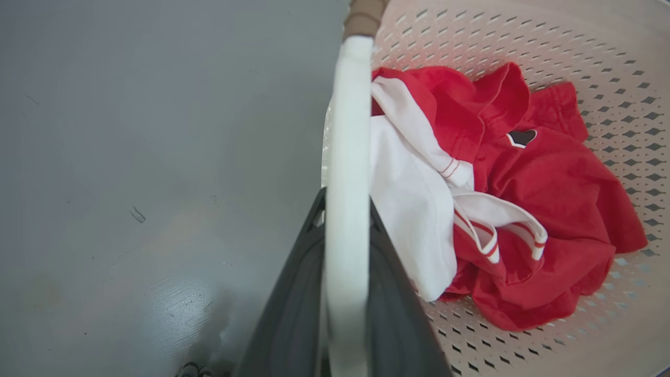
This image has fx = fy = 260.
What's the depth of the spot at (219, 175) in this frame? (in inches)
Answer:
12.4
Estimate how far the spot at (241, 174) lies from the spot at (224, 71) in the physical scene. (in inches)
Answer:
5.1
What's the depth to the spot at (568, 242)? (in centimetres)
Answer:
17.2
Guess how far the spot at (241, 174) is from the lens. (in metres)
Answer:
0.322
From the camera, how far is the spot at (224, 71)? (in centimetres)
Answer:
31.6
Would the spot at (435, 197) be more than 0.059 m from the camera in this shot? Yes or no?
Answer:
yes
